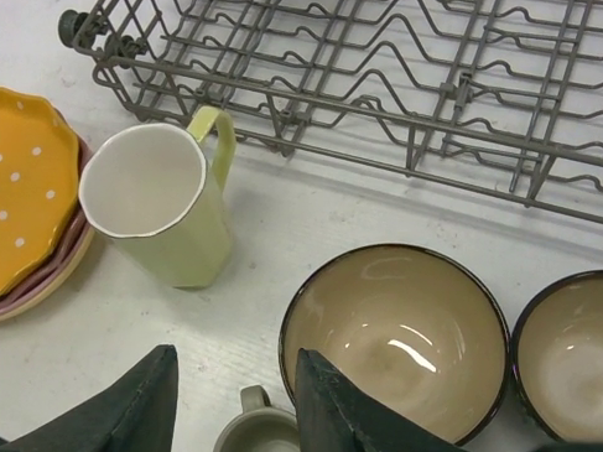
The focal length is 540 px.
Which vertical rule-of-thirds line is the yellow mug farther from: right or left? Right
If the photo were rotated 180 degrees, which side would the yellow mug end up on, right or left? Right
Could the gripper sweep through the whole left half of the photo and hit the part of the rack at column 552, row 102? No
